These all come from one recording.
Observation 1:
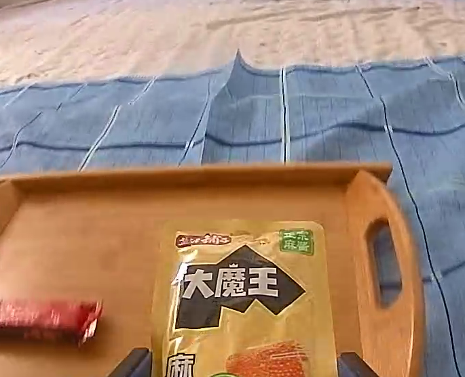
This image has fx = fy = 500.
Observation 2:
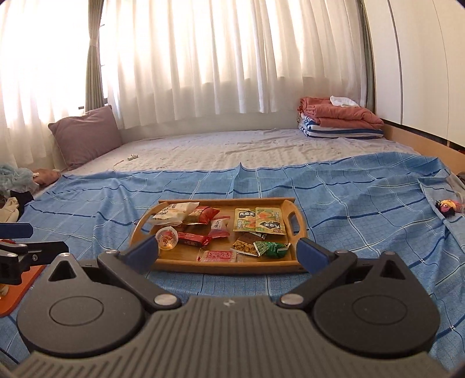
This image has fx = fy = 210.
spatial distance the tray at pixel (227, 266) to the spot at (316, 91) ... 162 cm
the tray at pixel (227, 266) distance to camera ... 35 cm
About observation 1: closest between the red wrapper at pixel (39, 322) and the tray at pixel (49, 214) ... the red wrapper
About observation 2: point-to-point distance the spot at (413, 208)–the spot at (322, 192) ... 29 cm
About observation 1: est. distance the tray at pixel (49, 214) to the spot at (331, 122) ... 29 cm
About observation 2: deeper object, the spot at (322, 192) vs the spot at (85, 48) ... the spot at (85, 48)
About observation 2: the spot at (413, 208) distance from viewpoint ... 43 cm
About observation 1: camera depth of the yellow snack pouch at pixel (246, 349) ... 14 cm
